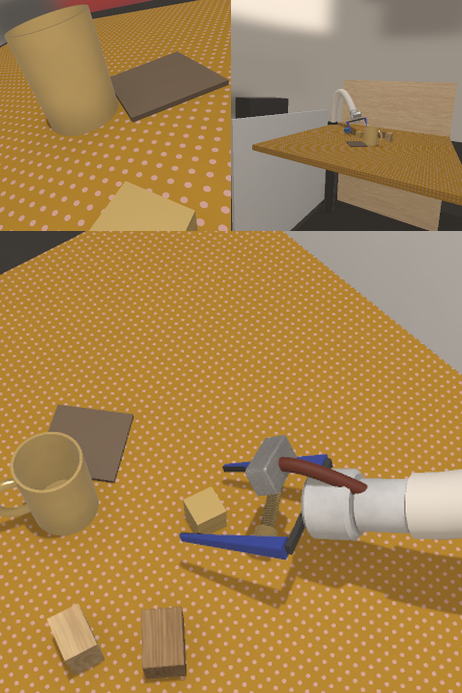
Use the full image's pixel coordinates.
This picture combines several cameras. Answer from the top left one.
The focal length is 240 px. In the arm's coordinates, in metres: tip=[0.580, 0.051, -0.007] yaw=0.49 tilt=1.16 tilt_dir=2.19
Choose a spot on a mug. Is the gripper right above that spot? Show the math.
Mug: at (65, 69)
Spot straight below the gripper: (136, 224)
Gap right in the picture ≈ -0.036 m
Gap up in the picture ≈ 0.115 m
Picture right, in the arm's axes = (cos(yaw), sin(yaw)) = (cos(0.49), sin(0.49)) = (0.882, 0.471)
Picture up, in the arm's axes = (-sin(yaw), cos(yaw)) = (-0.471, 0.882)
Move = gap right × picture right + gap up × picture up = -0.036 × (0.882, 0.471) + 0.115 × (-0.471, 0.882) = (-0.086, 0.084) m
New position = tip + move = (0.580, 0.051) + (-0.086, 0.084) = (0.494, 0.135) m
Length of the move = √((-0.086)² + 0.084²) = 0.120 m
Lined up (within 0.02 m)? 0.120 ≥ 0.02, so no
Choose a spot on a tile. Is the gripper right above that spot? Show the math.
Tile: at (163, 84)
Spot straight below the gripper: (136, 224)
Gap right in the picture ≈ 0.040 m
Gap up in the picture ≈ 0.158 m
Picture right, in the arm's axes = (cos(yaw), sin(yaw)) = (cos(0.49), sin(0.49)) = (0.882, 0.471)
Picture up, in the arm's axes = (-sin(yaw), cos(yaw)) = (-0.471, 0.882)
Move = gap right × picture right + gap up × picture up = 0.040 × (0.882, 0.471) + 0.158 × (-0.471, 0.882) = (-0.039, 0.158) m
New position = tip + move = (0.580, 0.051) + (-0.039, 0.158) = (0.541, 0.209) m
Length of the move = √((-0.039)² + 0.158²) = 0.163 m
Lined up (within 0.02 m)? 0.163 ≥ 0.02, so no
